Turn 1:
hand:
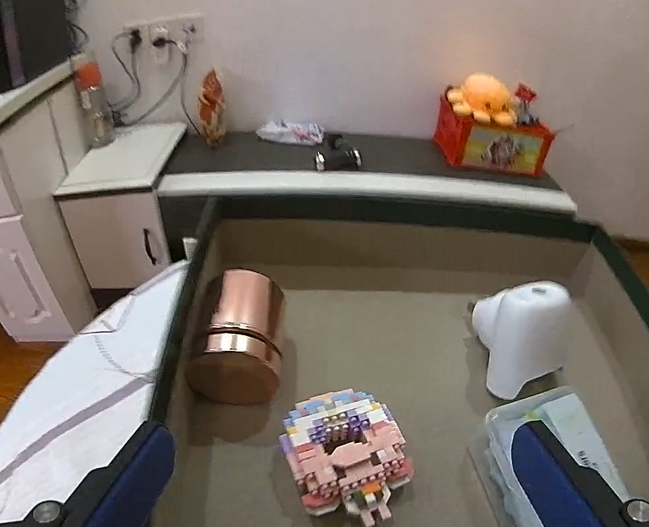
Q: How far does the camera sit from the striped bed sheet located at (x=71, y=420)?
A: about 180 millimetres
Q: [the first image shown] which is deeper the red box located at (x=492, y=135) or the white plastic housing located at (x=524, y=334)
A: the red box
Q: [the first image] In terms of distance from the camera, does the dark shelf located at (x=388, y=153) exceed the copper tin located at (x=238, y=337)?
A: yes
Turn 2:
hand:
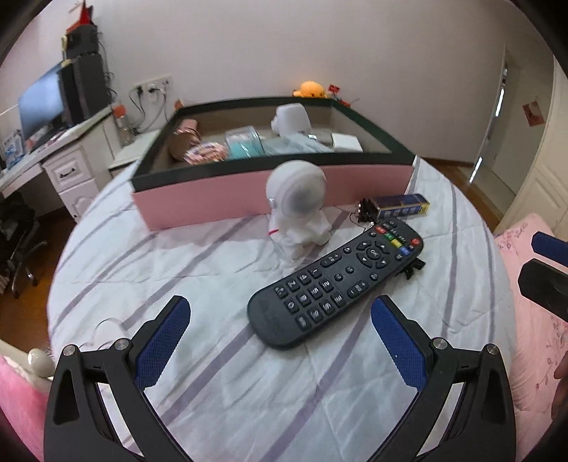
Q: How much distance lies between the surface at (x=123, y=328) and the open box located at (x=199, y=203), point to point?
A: about 122 millimetres
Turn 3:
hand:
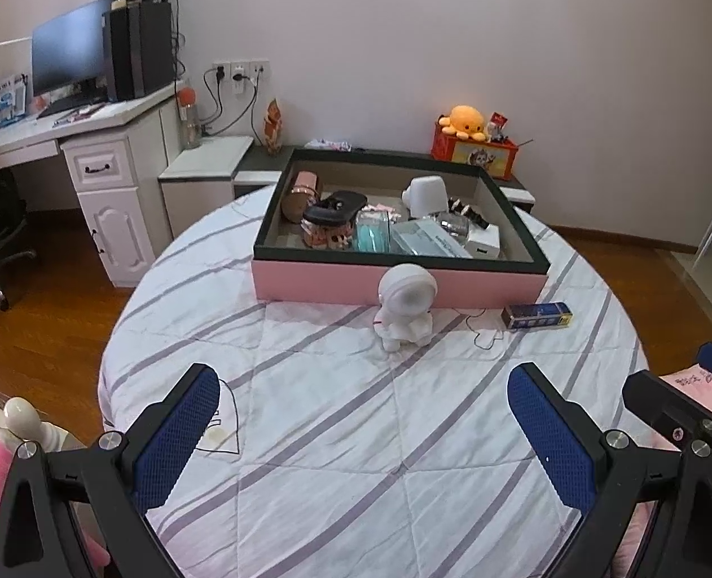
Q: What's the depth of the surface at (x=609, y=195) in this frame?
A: about 1651 millimetres
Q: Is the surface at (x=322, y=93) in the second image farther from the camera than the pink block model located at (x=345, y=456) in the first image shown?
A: yes
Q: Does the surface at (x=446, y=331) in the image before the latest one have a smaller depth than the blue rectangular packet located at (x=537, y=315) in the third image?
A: yes
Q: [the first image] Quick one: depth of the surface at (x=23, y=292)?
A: about 909 millimetres
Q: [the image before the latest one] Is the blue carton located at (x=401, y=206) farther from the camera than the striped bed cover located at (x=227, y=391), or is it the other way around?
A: the blue carton
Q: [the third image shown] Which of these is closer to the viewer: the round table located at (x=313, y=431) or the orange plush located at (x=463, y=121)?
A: the round table
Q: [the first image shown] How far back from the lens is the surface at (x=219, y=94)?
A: about 1099 millimetres
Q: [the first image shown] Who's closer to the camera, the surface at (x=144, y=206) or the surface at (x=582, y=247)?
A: the surface at (x=582, y=247)
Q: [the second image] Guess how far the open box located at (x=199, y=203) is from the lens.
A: about 179 millimetres
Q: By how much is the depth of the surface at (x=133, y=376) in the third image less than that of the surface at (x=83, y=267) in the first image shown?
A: 844 millimetres
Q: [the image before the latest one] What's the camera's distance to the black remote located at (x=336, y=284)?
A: about 137 millimetres
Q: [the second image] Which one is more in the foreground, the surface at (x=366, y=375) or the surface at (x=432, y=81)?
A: the surface at (x=366, y=375)
